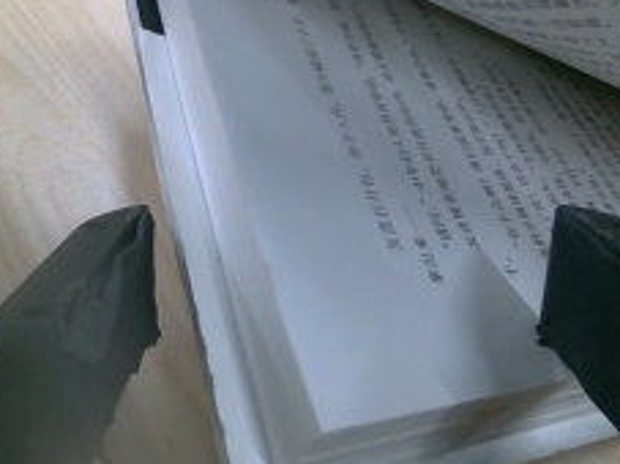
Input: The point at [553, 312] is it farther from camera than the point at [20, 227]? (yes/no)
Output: No.
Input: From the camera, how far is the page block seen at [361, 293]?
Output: The page block seen at [361, 293] appears at a camera distance of 4.1 in.
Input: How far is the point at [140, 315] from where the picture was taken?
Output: Relative to the camera, the point at [140, 315] sits at a depth of 3.4 in.
